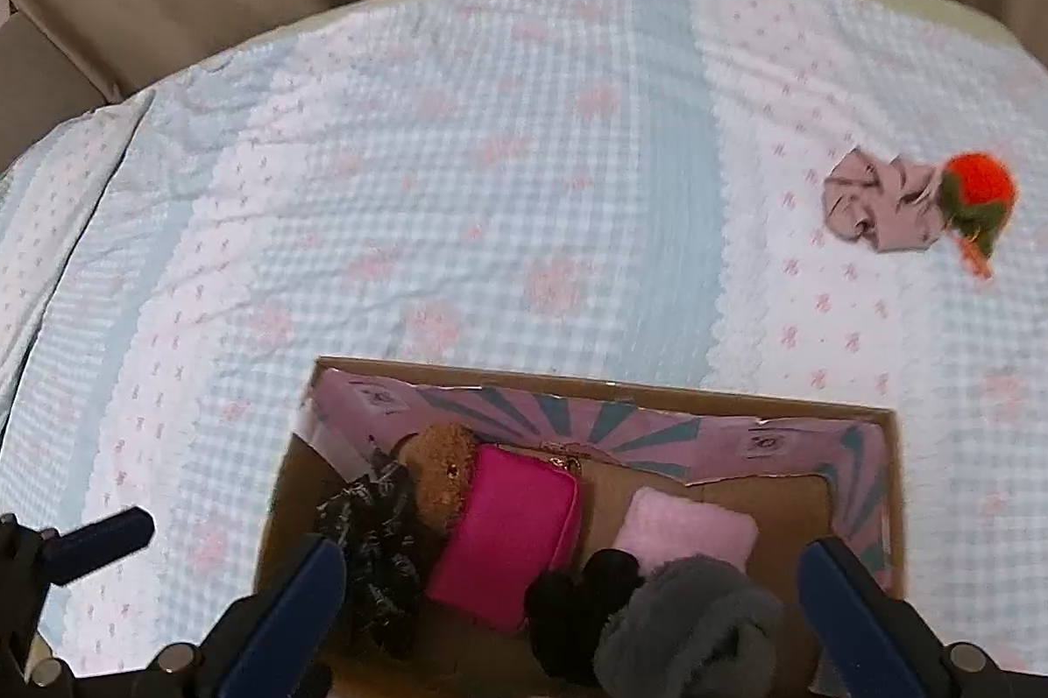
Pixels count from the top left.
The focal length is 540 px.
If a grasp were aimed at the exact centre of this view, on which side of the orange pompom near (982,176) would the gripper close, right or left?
left

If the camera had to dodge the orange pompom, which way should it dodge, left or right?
left

